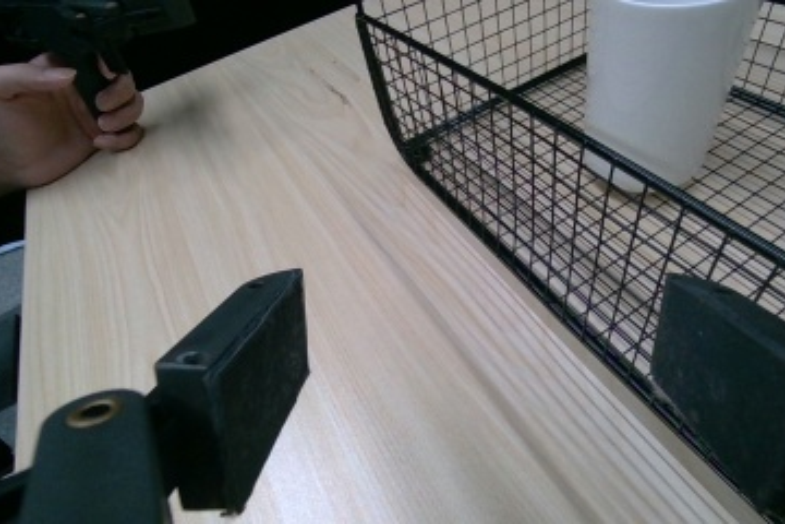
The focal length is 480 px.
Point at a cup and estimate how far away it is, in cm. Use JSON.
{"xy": [659, 75], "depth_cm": 20.5}
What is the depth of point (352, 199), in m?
0.32
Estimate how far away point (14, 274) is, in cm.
138.6
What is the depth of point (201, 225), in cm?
32.5
